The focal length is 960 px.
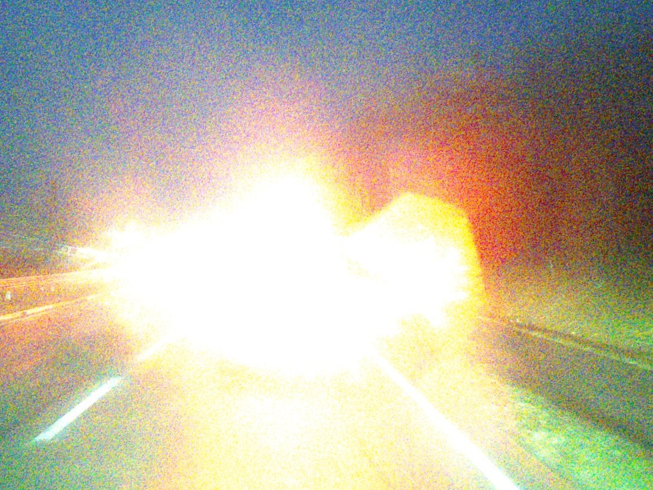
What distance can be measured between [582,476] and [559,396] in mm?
3226

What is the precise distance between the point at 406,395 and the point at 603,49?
50.2 feet

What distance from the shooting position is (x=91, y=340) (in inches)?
657

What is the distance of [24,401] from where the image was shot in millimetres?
10056

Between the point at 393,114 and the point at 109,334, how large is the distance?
38.1 metres

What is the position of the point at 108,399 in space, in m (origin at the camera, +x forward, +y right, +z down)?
(10.34, -2.36, 1.59)

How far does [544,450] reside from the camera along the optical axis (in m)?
7.24

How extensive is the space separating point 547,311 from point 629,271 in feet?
7.86

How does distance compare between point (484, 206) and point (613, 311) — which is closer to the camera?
point (613, 311)

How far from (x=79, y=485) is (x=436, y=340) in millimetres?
10335

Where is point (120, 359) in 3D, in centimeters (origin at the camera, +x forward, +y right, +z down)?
(1384, -298, 158)

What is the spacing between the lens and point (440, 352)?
14.6 metres

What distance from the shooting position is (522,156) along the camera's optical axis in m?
35.6

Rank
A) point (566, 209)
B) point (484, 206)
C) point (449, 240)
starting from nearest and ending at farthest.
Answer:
point (566, 209), point (484, 206), point (449, 240)

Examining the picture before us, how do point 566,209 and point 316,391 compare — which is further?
point 566,209

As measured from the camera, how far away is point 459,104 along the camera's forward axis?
41370mm

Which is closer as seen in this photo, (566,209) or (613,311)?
(613,311)

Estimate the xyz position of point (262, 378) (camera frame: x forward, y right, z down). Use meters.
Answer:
(11.18, -0.74, 1.49)

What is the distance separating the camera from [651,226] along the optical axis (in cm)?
2283

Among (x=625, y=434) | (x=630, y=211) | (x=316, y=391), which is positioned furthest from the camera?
(x=630, y=211)

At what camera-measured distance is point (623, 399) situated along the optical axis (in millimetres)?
10118

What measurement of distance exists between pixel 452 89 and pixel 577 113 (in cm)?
1516

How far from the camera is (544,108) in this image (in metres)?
28.0
